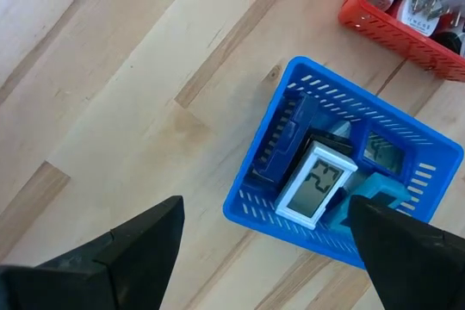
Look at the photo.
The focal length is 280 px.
Question: For this image, determine the depth of the blue basket at (x=257, y=186).
[A] 396 mm
[B] 232 mm
Answer: [B]

